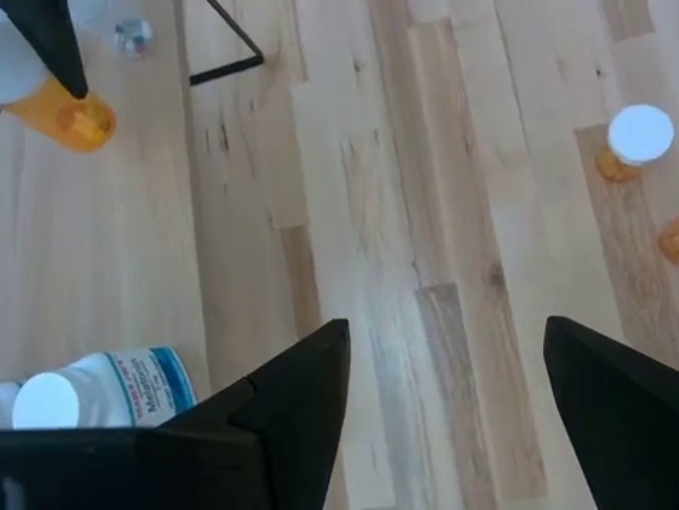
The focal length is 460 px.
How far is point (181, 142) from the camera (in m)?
0.32
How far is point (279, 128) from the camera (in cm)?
47.7
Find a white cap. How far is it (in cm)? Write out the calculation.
Pixel: (641, 129)
Endpoints: (608, 135), (674, 135)
Span in pixels = 674 - 608 = 66 px
Actual span ≈ 4.6 cm
Depth = focal length × actual span / span in pixels = 460 × 4.6 / 66 = 32.1 cm
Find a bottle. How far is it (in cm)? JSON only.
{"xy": [125, 388], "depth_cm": 23.8}
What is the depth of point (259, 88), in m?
0.49
